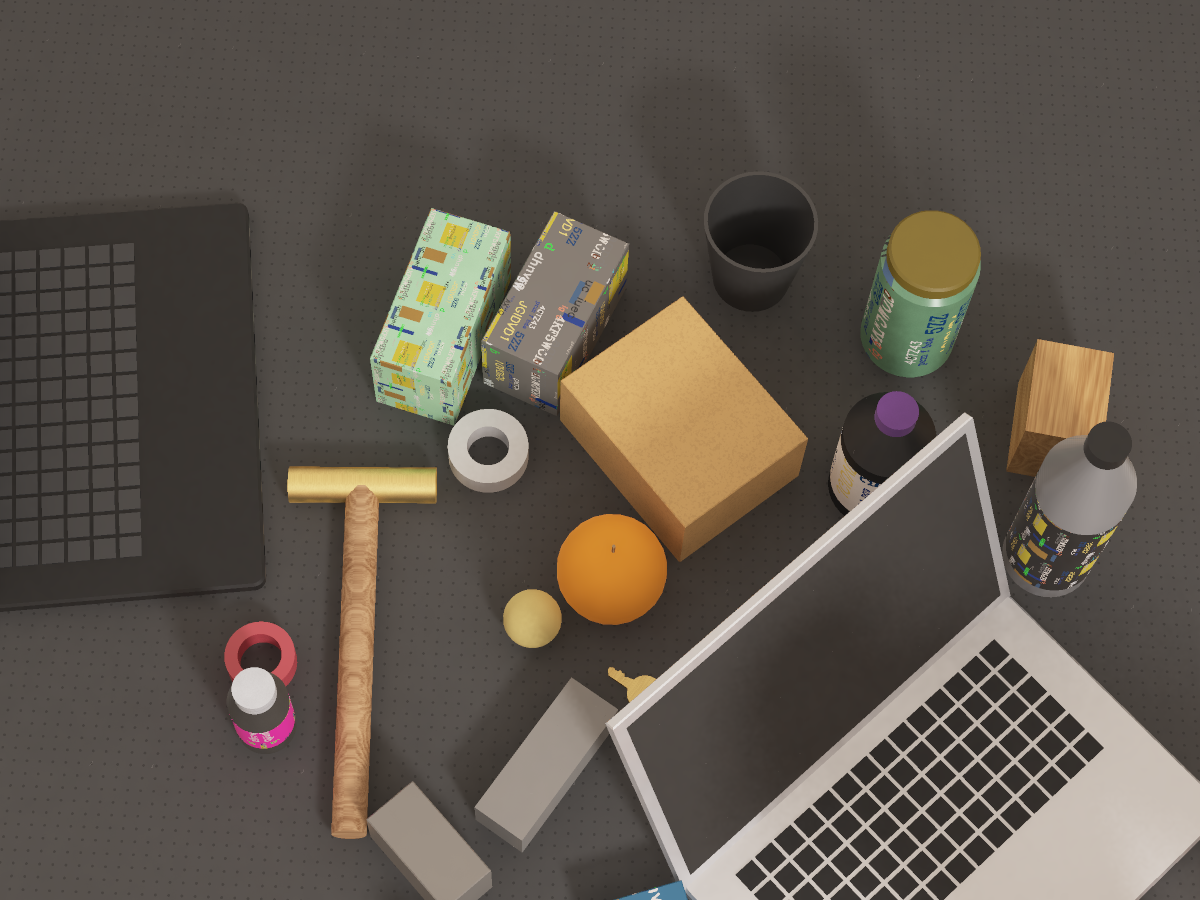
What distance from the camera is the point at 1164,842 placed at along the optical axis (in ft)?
5.559

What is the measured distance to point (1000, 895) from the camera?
1676 millimetres

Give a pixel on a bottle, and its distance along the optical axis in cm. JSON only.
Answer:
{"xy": [261, 711], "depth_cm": 164.6}

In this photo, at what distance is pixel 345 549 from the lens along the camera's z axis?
5.770 feet

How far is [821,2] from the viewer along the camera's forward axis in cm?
198.3

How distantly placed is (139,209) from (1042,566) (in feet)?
2.488

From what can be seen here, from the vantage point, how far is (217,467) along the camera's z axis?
5.874 feet

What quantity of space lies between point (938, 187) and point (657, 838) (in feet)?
1.979

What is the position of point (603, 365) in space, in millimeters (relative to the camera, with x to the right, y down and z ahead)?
(3, -63, 1765)

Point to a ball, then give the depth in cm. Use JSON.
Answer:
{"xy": [532, 618], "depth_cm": 171.8}

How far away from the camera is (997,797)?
5.589 ft

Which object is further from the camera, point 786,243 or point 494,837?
point 786,243

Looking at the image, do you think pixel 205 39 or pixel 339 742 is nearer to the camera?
pixel 339 742

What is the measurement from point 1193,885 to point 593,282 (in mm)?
619

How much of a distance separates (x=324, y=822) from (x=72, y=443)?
0.351m

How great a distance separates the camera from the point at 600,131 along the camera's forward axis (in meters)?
1.928

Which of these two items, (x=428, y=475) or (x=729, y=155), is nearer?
(x=428, y=475)

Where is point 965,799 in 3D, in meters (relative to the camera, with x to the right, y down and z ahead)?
(0.262, 0.250, 1.702)

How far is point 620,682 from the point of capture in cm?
174.1
